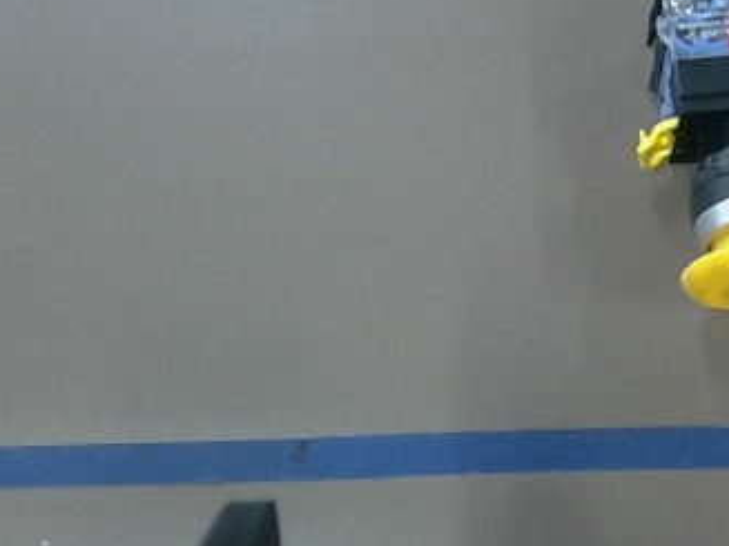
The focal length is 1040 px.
Operator: What distance is pixel <493, 413> from the camera at? Round it. Say it as you would aloud.
Robot: twenty-four centimetres
Operator: Compare pixel <603, 422> with pixel <67, 99>: which one is closer to the camera?
Robot: pixel <603, 422>
Operator: depth of pixel <640, 326>
Round it. Say it as you would aloud.
Robot: twenty-four centimetres
Operator: What's the as-the-crow-flies distance from pixel <493, 413> to pixel <333, 215>? Round it. Say it as you would aloud.
Robot: six centimetres
Operator: How long would a straight line from pixel <67, 99> to pixel <210, 134> be? Round it. Say it as you would aloud.
Robot: four centimetres
Operator: Can you measure pixel <290, 473> to pixel <640, 326>? Round it. Say it as you would aloud.
Robot: nine centimetres
